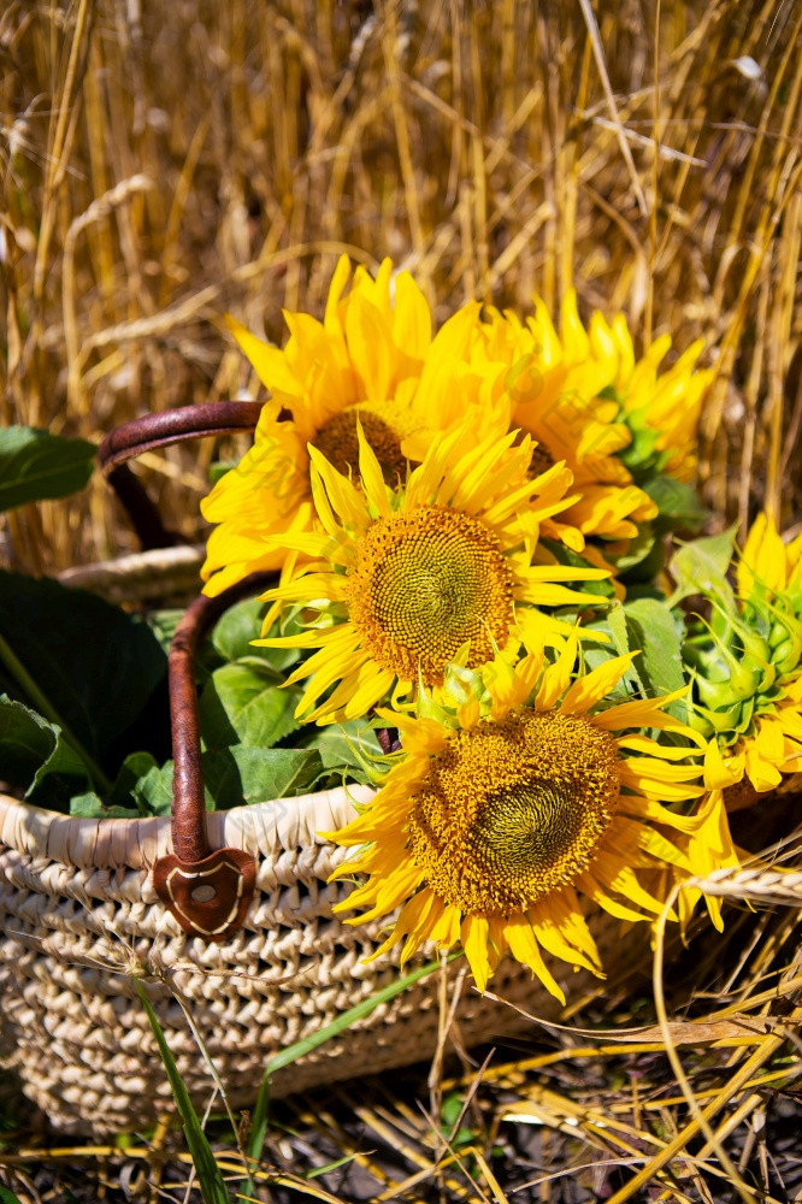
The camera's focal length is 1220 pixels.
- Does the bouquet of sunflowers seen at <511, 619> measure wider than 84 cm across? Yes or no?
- No.
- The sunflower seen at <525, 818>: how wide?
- ~17.2 cm.
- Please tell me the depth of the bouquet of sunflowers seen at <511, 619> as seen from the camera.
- ~58.5 cm.
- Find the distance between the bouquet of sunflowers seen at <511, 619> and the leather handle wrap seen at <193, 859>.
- ~18.5 cm.
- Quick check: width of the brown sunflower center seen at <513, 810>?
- ~10.2 cm.
